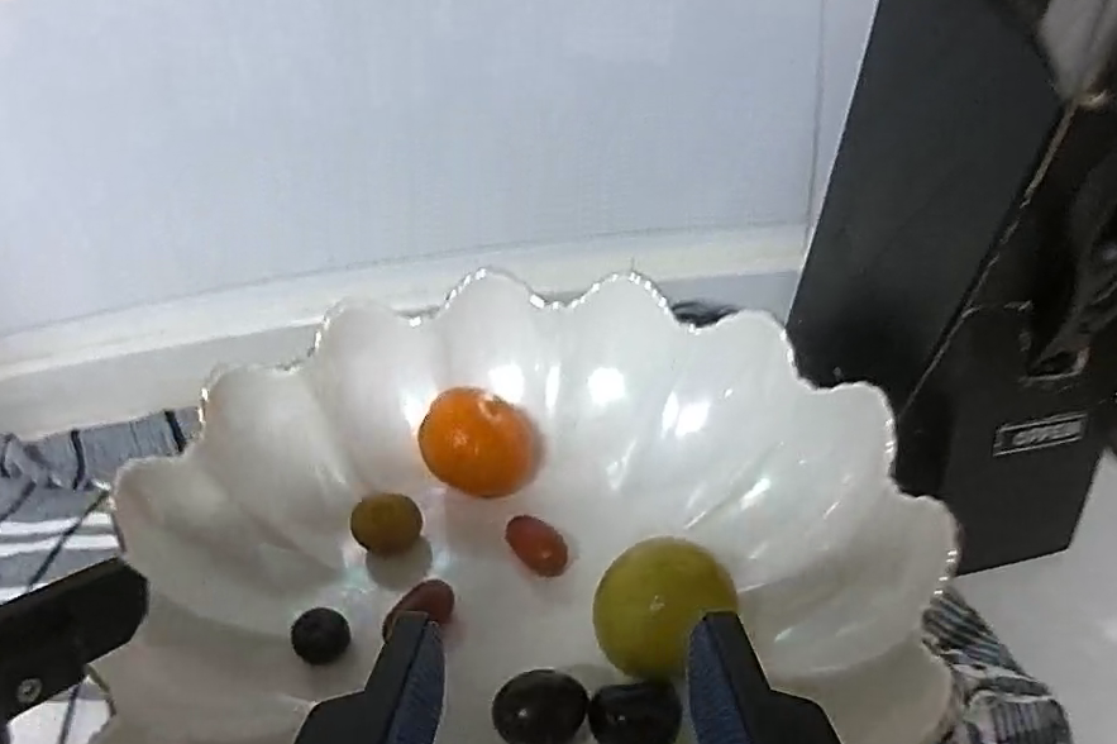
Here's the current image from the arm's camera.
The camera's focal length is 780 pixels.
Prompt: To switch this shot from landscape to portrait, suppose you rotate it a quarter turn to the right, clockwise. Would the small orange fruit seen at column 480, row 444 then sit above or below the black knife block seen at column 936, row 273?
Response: Above

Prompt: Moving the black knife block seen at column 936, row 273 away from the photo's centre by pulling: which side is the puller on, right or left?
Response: Right

